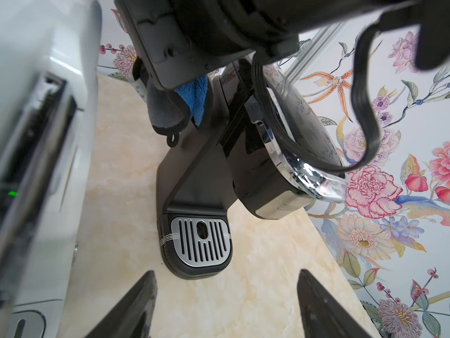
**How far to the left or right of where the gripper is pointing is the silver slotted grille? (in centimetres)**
Left 3.9 cm

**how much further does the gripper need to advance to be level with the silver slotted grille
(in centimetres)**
About 13.8 cm

